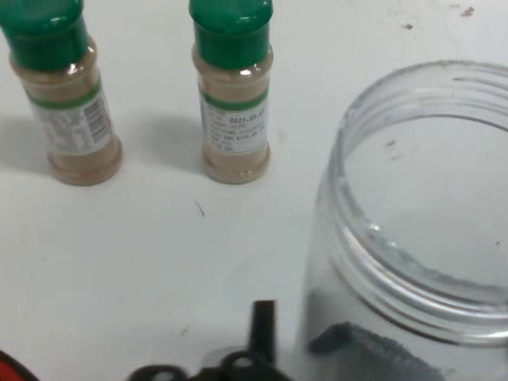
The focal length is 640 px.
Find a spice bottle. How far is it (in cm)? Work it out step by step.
Position in the image: (53, 53)
Edge pixels: (28, 97), (99, 75)
Apparent size = √((99 − 28)² + (97 − 75)²) = 74 px
True size ≈ 3.3 cm
Distance = focal length × true size / apparent size = 640 × 3.3 / 74 = 28.5 cm
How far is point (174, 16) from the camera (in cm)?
41.7
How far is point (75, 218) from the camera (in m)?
0.328
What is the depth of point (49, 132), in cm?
31.0
